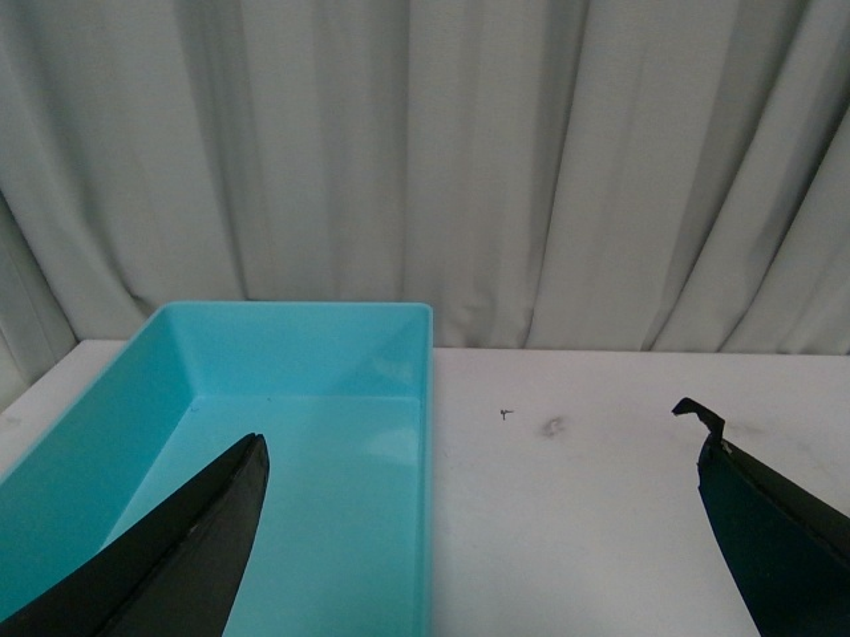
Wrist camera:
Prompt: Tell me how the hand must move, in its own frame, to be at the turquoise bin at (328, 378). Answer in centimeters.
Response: 10.1 cm left / 23.0 cm down / 34.0 cm forward

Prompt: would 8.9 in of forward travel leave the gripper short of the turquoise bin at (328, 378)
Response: Yes

